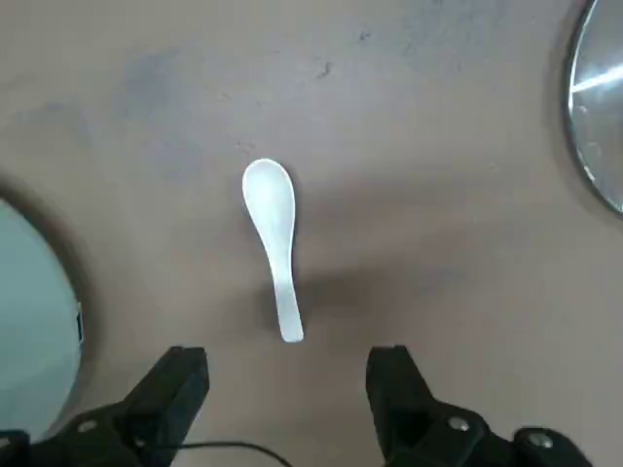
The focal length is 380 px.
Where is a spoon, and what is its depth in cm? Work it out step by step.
Location: (275, 243)
Edges: (260, 159), (303, 332)
Apparent span = sqrt((303 - 260)^2 + (332 - 159)^2) = 178 px
Actual span ≈ 14.1 cm
Depth = focal length * actual span / apparent span = 380 * 14.1 / 178 = 30.1 cm
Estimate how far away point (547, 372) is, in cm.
31.2
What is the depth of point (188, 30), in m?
0.257
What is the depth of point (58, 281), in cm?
26.8
